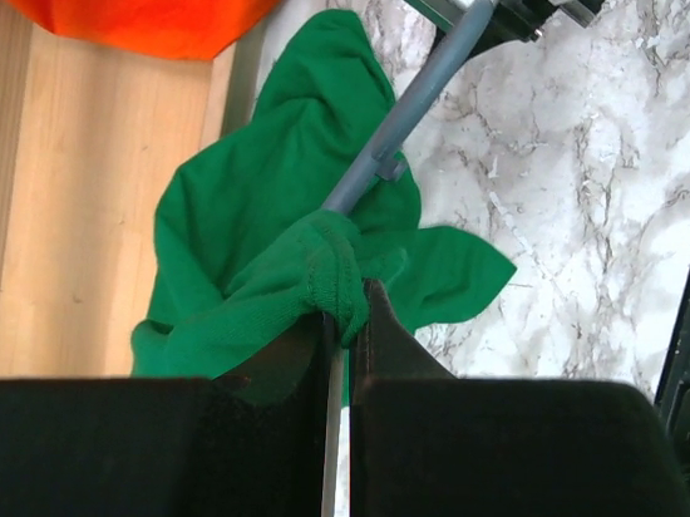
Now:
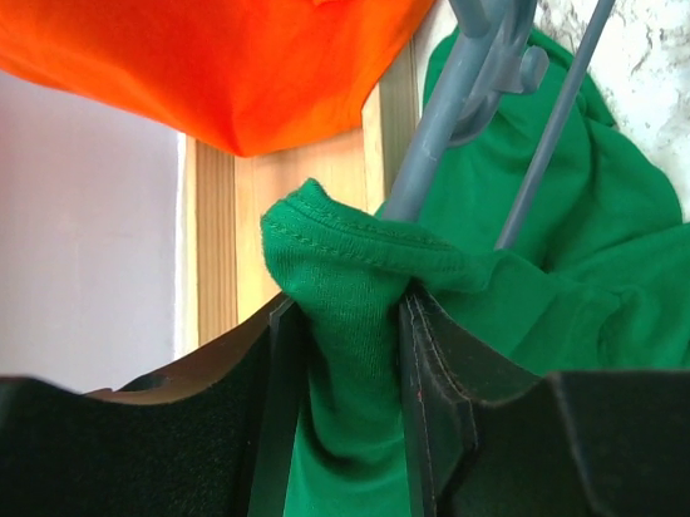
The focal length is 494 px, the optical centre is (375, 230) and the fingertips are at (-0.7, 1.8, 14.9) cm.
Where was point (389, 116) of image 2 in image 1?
[236, 72]
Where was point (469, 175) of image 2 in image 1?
[293, 144]
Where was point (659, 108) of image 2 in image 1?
[429, 145]
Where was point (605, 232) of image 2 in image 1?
[374, 215]
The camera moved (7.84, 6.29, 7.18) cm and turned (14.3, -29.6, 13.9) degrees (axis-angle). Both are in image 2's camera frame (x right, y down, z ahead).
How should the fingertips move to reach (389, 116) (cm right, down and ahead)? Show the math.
Match in image 1: (236, 72)
Lens distortion: small
Without the rotation = (236, 72) rotated by (-14.3, 29.6, -13.9) degrees = (479, 208)
Disparity in y = 208 - 116 = 92 px
Pixels from centre = 208 - 230 = -22 px
Depth = (focal length * move down - pixels from centre * move ahead) / disparity = (494 * 6.29 - (-22) * 7.18) / 92 = (3107.26 - (-157.96)) / 92 = 3265.22 / 92 = 35.5 cm
Right of the camera = (x - centre x) * depth / focal length = (389 - 375) * 35.5 / 494 = 1.0 cm
Down from the camera = (y - centre y) * depth / focal length = (116 - 230) * 35.5 / 494 = -8.2 cm
Offset = (right, down, depth) - fingertips = (1.0, -8.2, 35.5) - (-0.7, 1.8, 14.9) = (1.7, -10.0, 20.6) cm
Would closing now pinch that exact spot? no
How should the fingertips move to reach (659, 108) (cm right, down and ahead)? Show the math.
Match in image 1: (429, 145)
Lens distortion: small
Without the rotation = (429, 145) rotated by (-14.3, 29.6, -13.9) degrees = (714, 218)
Disparity in y = 218 - 108 = 110 px
Pixels from centre = 218 - 230 = -12 px
Depth = (focal length * move down - pixels from centre * move ahead) / disparity = (494 * 6.29 - (-12) * 7.18) / 110 = (3107.26 - (-86.16)) / 110 = 3193.42 / 110 = 29.0 cm
Right of the camera ~ 16.8 cm
Down from the camera ~ -7.3 cm
Offset = (right, down, depth) - fingertips = (16.8, -7.3, 29.0) - (-0.7, 1.8, 14.9) = (17.5, -9.1, 14.1) cm
Would closing now pinch that exact spot? no
